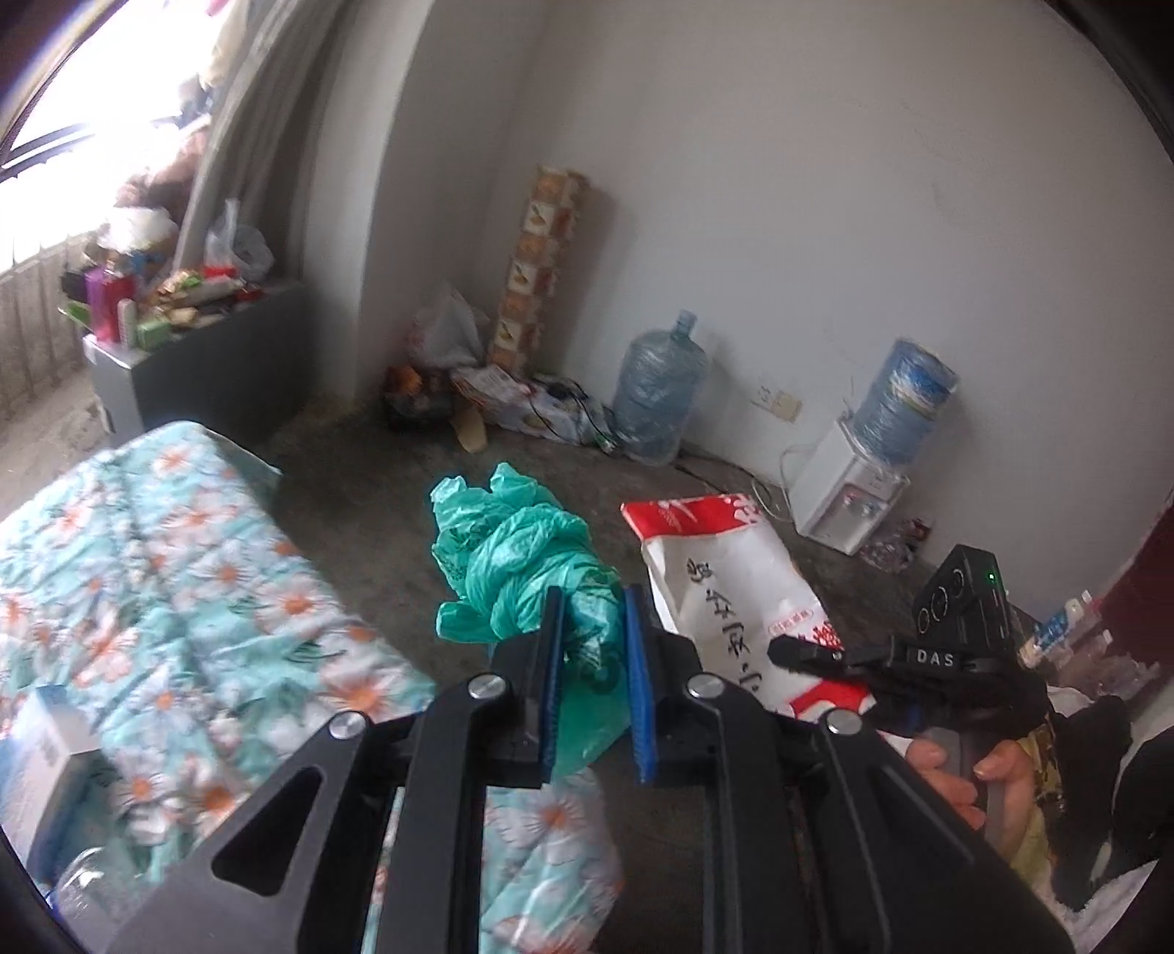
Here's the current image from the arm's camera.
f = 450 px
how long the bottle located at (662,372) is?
Measured along its longest side, the bottle located at (662,372) is about 51.0 cm.

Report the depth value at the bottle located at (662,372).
Relative to the camera, the bottle located at (662,372) sits at a depth of 132.4 cm.

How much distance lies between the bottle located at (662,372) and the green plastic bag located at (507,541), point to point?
The segment joining the bottle located at (662,372) and the green plastic bag located at (507,541) has a length of 128.2 cm.

